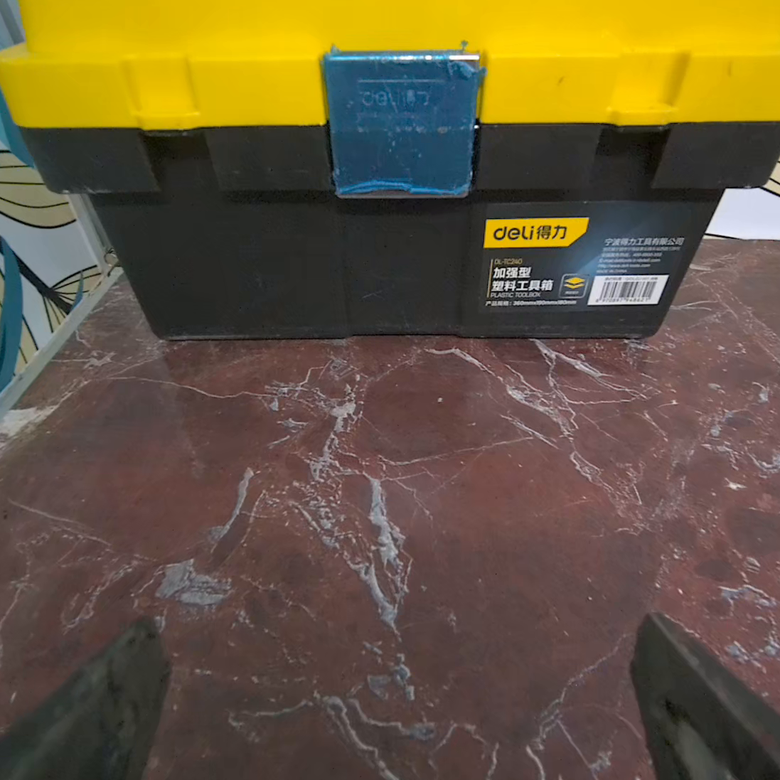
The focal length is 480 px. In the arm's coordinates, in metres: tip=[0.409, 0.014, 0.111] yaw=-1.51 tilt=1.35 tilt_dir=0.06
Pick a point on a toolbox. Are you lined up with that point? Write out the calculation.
Toolbox: at (448, 141)
Spot straight below the gripper: (389, 770)
Error right in the picture ~ 0.023 m
Error up in the picture ~ 0.181 m
Picture right, in the arm's axes = (cos(yaw), sin(yaw)) = (cos(-1.51), sin(-1.51)) = (0.061, -0.998)
Picture up, in the arm's axes = (-sin(yaw), cos(yaw)) = (0.998, 0.061)
Move = error right * picture right + error up * picture up = 0.023 * (0.061, -0.998) + 0.181 * (0.998, 0.061) = (0.182, -0.012) m
New position = tip + move = (0.409, 0.014) + (0.182, -0.012) = (0.591, 0.002) m
Length of the move = sqrt(0.182**2 + (-0.012)**2) = 0.182 m
Lined up (within 0.02 m)? 0.182 >= 0.02, so no
